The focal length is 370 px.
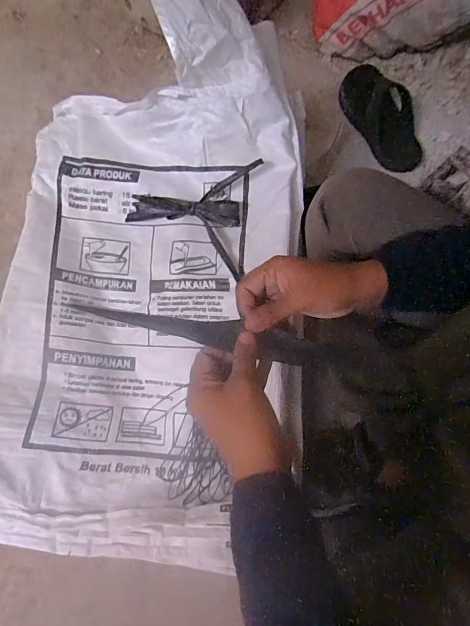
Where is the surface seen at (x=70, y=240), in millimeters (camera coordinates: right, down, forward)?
(-252, -111, 569)

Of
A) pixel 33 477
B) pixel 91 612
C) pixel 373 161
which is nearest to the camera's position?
pixel 33 477

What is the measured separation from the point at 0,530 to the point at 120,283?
1.145 ft

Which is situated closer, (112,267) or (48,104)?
(112,267)

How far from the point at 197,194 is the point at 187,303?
0.566ft

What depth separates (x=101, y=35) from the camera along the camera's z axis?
963 millimetres

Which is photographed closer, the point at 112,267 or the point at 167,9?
the point at 167,9

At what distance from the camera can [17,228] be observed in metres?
0.79

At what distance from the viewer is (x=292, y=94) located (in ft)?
1.92

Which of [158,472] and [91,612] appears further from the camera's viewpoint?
[91,612]

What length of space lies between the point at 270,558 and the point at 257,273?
0.742 ft

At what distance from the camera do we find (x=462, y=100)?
0.85 metres

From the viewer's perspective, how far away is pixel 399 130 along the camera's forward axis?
0.82 m

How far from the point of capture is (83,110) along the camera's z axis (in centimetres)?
57.3

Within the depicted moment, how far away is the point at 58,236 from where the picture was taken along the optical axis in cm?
55.1

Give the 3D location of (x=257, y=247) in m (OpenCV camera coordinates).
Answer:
(0.031, -0.089, 0.505)

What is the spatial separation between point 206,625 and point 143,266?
1.806 ft

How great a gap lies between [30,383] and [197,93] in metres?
0.46

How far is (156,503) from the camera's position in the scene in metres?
0.47

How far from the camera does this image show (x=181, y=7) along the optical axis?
1.396 ft

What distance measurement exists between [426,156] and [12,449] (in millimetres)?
934

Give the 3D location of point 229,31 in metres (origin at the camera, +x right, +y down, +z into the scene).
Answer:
(-0.007, -0.340, 0.448)

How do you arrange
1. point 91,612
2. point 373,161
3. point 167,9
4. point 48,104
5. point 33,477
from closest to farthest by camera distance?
point 167,9 → point 33,477 → point 91,612 → point 373,161 → point 48,104
